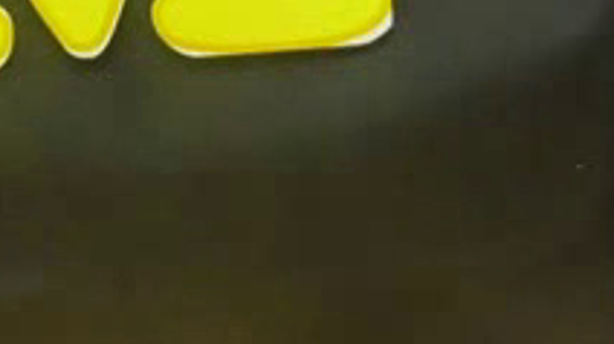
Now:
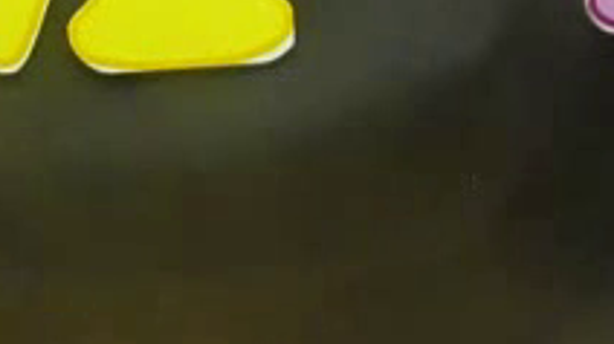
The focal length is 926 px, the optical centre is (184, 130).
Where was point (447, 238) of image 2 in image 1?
[551, 231]
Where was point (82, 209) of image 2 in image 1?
[169, 201]
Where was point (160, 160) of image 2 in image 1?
[252, 149]
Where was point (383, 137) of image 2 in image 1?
[486, 124]
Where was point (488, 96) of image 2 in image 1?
[594, 81]
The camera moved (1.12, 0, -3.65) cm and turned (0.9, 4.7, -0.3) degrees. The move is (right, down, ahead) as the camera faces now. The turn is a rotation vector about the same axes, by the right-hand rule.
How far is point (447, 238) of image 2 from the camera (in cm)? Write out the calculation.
Same point in image 1: (551, 231)
Lens distortion: too large to triangulate
Estimated depth ~ 68.8 cm
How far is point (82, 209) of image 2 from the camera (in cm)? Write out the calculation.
Same point in image 1: (169, 201)
Lens distortion: too large to triangulate
Estimated depth ~ 66.0 cm
